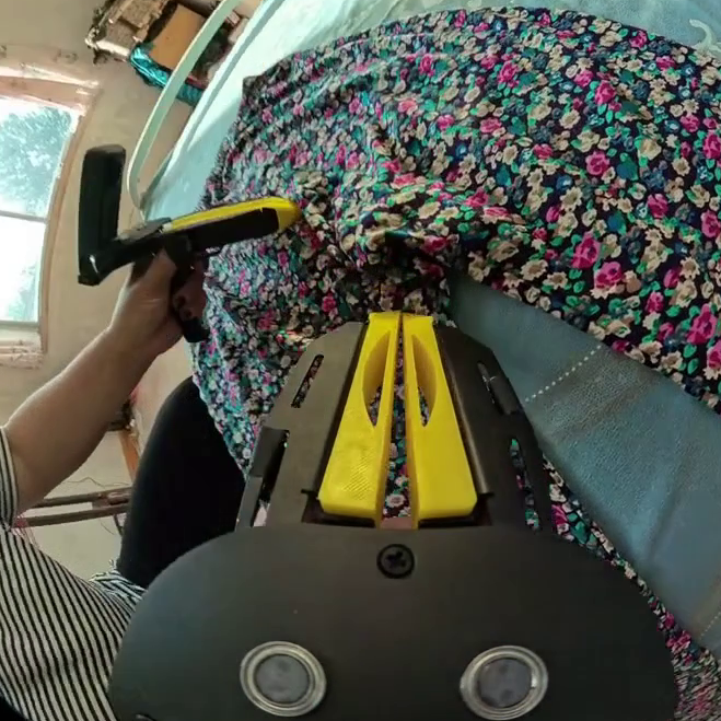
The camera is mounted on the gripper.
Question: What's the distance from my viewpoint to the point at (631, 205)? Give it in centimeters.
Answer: 10.5

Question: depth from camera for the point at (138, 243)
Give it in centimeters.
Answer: 18.6

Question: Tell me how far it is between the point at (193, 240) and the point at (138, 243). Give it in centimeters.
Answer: 4.4

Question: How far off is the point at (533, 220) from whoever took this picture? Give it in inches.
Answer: 5.6

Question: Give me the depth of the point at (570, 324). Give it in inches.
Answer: 5.2

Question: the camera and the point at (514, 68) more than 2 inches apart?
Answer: yes

